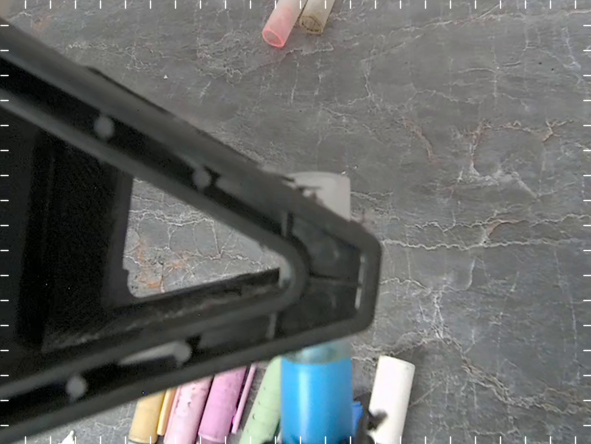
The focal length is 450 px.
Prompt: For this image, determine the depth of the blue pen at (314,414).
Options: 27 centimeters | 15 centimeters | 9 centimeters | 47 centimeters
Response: 9 centimeters

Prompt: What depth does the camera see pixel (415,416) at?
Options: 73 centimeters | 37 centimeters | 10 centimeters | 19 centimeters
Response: 19 centimeters

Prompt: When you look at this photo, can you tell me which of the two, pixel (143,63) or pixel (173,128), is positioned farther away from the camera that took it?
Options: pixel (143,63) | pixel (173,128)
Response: pixel (143,63)

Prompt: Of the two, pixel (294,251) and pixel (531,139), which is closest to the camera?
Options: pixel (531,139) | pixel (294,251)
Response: pixel (294,251)

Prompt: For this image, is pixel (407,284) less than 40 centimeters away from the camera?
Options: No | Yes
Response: Yes

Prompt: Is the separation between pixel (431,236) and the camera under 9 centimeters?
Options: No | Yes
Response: No

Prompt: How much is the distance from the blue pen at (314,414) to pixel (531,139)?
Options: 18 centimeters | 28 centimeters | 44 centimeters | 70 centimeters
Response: 18 centimeters

